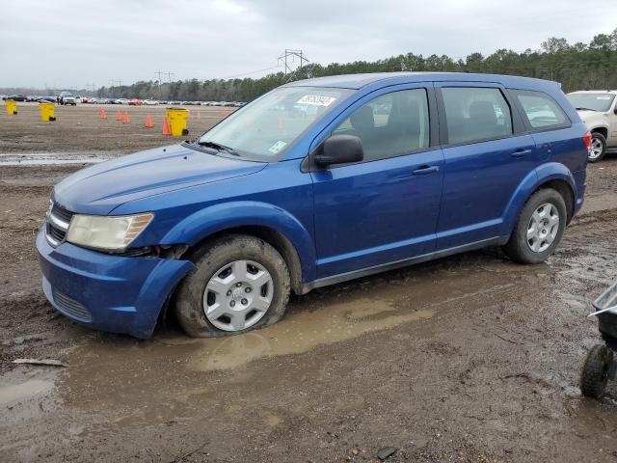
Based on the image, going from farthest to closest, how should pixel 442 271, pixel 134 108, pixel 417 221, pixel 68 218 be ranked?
pixel 134 108, pixel 442 271, pixel 417 221, pixel 68 218

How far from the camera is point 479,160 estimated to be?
4.65m

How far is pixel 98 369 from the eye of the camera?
3.36 metres

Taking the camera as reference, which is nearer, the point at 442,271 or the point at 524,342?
the point at 524,342

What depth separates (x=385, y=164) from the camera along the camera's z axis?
417 cm

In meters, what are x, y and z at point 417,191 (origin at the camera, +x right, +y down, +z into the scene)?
(0.87, -0.32, 4.32)

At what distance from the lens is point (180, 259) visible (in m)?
3.50

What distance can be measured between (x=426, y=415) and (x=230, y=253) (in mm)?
1590

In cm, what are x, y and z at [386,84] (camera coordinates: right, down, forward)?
(62, -118, 435)

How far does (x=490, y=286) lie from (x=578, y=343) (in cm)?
112

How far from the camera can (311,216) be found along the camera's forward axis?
387cm

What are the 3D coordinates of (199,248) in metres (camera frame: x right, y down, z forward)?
(-0.73, 0.11, 3.60)

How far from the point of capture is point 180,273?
3.44 m

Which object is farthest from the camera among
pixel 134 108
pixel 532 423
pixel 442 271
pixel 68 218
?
pixel 134 108

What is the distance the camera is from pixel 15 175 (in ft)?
33.8

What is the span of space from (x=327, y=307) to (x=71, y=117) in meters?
35.1

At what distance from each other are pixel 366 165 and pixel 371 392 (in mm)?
1714

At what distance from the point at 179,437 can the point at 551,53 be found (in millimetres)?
76654

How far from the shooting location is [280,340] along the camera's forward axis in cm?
378

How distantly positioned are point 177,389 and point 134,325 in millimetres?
552

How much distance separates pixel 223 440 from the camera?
107 inches

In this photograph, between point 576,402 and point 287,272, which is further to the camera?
point 287,272

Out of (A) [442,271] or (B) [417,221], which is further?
(A) [442,271]
